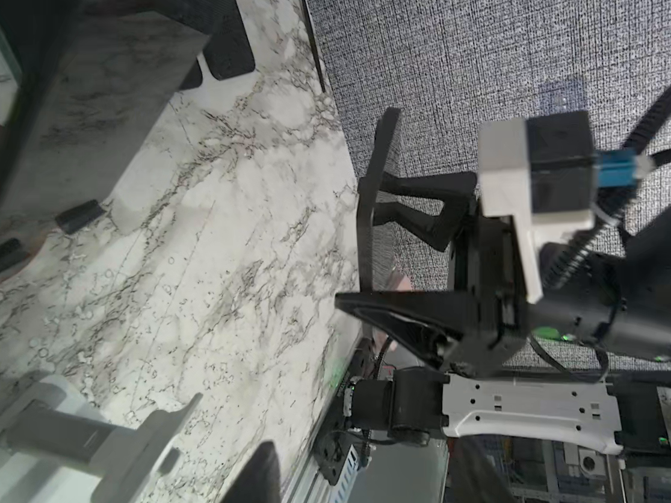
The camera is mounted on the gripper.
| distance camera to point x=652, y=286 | 19.8cm. |
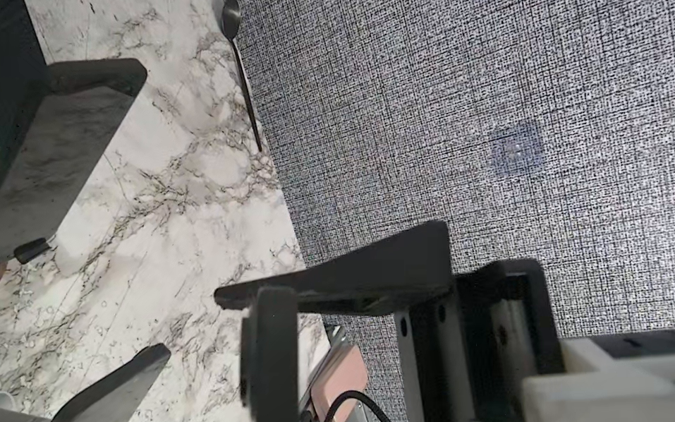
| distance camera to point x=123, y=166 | 44.8cm. |
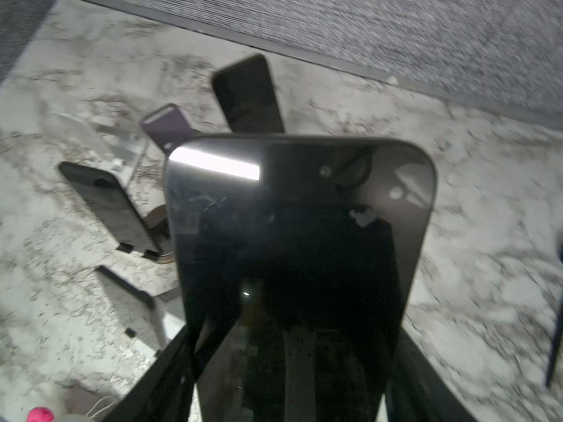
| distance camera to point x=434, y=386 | 6.3cm. |
